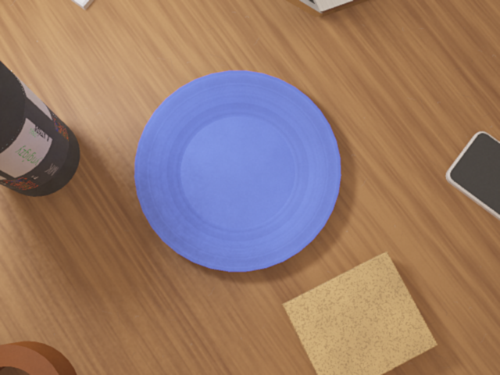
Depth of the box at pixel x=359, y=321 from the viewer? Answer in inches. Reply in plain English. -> The box at pixel x=359, y=321 has a depth from the camera of 21.7 inches.
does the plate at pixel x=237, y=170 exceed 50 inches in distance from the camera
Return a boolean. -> false
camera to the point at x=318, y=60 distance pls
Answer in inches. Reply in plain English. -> Looking through the camera, the point at x=318, y=60 is about 25.0 inches away.
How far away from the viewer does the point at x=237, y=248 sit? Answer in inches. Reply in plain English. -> The scene depth at the point at x=237, y=248 is 22.9 inches.
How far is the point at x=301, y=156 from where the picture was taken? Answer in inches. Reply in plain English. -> Relative to the camera, the point at x=301, y=156 sits at a depth of 23.9 inches.
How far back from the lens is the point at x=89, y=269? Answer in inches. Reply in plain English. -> In camera coordinates, the point at x=89, y=269 has a depth of 23.2 inches.
